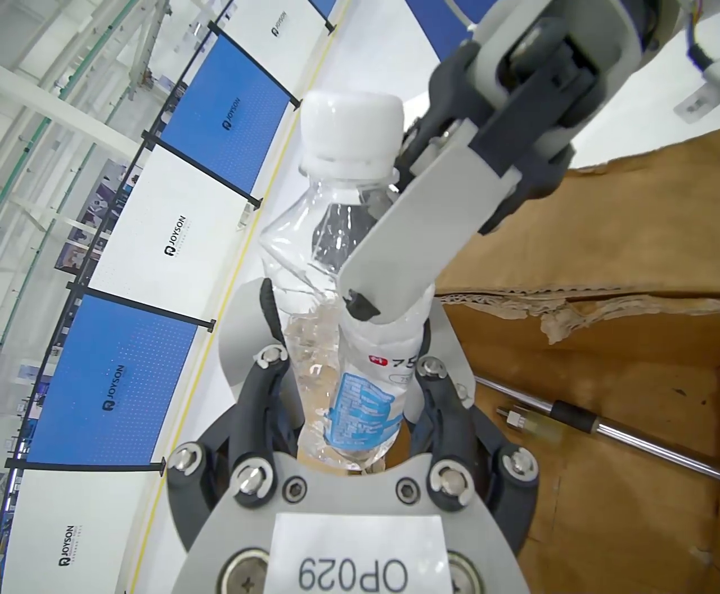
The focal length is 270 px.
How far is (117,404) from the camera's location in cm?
214.0

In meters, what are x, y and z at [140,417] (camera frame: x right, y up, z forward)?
(-1.822, -0.999, 2.254)

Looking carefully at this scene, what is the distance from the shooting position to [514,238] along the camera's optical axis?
192mm

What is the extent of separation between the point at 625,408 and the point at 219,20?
3.968 meters

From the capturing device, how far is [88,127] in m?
2.094

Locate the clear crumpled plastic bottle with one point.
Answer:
(315, 247)

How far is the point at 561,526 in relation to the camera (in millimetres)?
216

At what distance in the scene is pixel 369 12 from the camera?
106.13 inches

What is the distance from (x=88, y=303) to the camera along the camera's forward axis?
1984 millimetres

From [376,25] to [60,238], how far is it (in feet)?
27.311

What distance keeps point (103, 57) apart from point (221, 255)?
666.7cm

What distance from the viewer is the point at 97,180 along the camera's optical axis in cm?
700.0

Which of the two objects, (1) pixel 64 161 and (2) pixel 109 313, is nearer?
(2) pixel 109 313

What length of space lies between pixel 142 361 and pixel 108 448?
0.754m

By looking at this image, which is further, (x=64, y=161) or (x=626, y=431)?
(x=64, y=161)

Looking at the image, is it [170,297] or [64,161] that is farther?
[64,161]

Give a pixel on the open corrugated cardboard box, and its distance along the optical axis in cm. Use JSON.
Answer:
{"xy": [619, 241], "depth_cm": 14.5}

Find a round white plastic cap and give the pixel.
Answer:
(352,132)

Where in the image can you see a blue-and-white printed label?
(360, 408)

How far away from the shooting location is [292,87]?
302.7cm

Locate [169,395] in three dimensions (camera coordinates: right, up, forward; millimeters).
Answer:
(-1644, -848, 2401)
